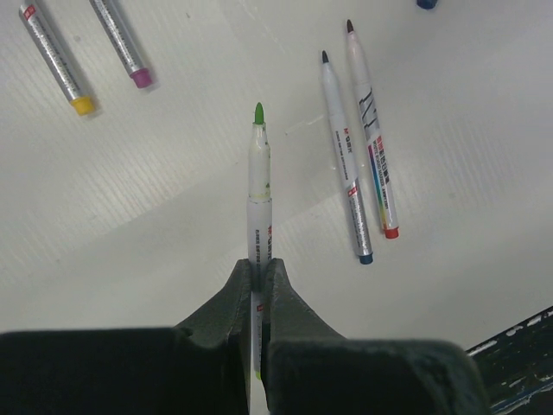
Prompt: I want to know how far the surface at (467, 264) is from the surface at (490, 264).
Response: 2 centimetres

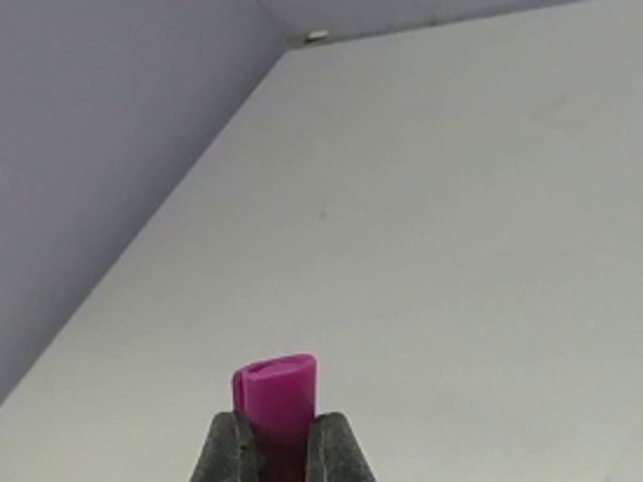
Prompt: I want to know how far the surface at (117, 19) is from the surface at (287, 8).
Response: 17 centimetres

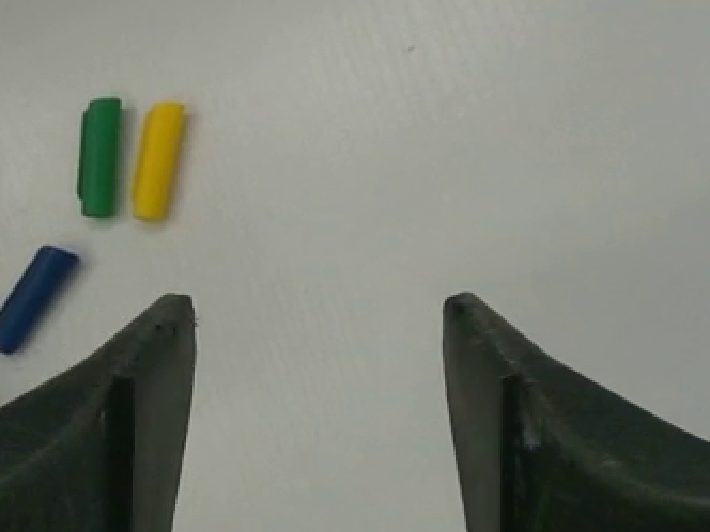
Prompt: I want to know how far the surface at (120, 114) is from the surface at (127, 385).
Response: 22 centimetres

